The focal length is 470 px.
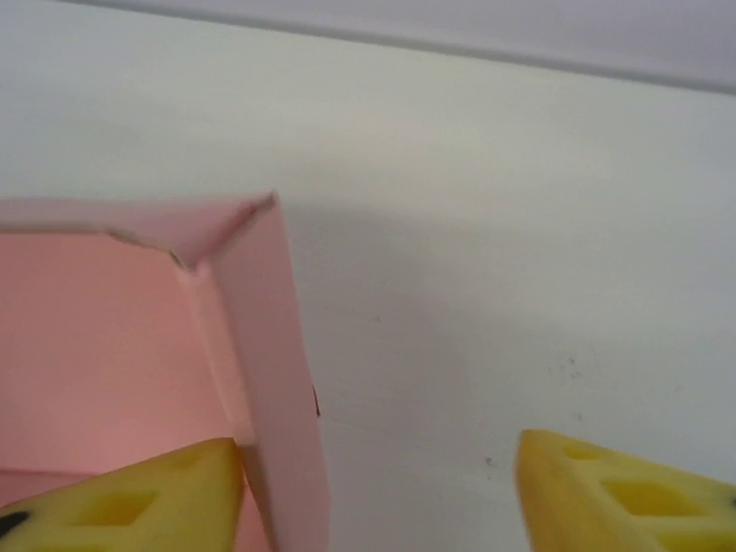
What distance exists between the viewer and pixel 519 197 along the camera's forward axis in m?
0.32

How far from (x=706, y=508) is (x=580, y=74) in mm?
406

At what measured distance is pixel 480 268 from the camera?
0.29 m

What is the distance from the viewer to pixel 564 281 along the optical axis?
0.28 metres

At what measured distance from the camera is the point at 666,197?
0.32 meters

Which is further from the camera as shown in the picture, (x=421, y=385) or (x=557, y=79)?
(x=557, y=79)

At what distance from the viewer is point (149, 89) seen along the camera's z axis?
1.277ft

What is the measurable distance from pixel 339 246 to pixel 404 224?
0.05m

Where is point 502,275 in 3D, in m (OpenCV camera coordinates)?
(0.083, 0.000, 0.287)

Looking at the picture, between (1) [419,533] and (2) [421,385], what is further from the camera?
(2) [421,385]

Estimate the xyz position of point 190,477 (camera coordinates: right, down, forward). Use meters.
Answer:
(-0.028, 0.032, 0.074)

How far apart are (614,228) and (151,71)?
0.39 m

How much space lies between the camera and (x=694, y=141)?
348 mm

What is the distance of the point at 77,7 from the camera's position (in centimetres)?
46.0

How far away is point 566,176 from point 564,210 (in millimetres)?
33

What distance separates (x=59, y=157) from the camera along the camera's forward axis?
347mm

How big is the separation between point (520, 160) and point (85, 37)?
40.9 centimetres

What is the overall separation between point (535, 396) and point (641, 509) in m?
0.18

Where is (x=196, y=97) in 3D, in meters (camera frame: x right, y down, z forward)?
(-0.141, -0.147, 0.382)

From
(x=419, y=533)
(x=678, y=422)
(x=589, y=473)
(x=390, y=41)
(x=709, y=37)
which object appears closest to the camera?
(x=589, y=473)

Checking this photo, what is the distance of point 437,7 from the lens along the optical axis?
0.38m

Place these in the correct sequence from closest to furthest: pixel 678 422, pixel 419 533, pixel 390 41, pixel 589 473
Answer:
pixel 589 473 < pixel 419 533 < pixel 678 422 < pixel 390 41

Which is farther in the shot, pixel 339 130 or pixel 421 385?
pixel 339 130
